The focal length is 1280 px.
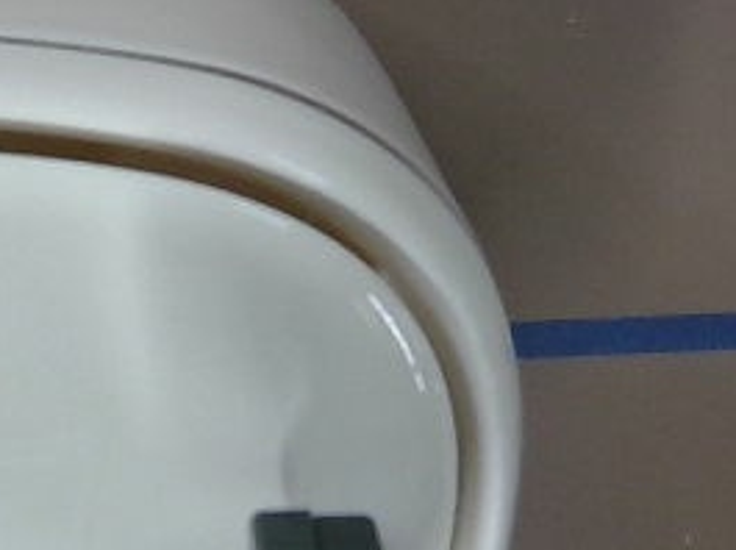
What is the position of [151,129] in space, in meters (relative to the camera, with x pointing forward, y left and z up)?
(0.141, 0.024, 0.016)

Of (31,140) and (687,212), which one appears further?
(687,212)

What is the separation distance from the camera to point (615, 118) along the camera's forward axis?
0.957ft

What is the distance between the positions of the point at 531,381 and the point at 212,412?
17.5cm

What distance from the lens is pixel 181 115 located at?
14.3 centimetres

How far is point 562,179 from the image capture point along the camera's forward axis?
29.7 centimetres

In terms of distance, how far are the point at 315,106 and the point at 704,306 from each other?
18.4 cm

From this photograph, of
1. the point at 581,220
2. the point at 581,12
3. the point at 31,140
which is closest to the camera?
the point at 31,140

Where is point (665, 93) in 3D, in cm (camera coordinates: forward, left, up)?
(29.0, -6.5, 4.1)

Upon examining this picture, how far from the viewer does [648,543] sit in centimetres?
34.5

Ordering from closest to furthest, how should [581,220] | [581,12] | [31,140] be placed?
[31,140]
[581,12]
[581,220]

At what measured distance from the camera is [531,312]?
0.312 meters

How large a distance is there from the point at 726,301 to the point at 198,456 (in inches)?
7.45

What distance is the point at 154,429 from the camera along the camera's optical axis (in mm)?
156

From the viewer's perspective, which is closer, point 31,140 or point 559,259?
point 31,140

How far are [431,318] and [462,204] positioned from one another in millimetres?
143

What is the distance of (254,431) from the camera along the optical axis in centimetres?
15.8

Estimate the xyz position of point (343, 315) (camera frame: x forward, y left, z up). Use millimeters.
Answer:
(152, 3, -5)

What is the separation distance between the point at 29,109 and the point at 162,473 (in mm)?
49

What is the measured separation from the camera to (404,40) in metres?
0.278

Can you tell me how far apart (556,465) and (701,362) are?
0.043 m

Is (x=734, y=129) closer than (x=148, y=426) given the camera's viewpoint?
No

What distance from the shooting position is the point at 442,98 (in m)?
0.285
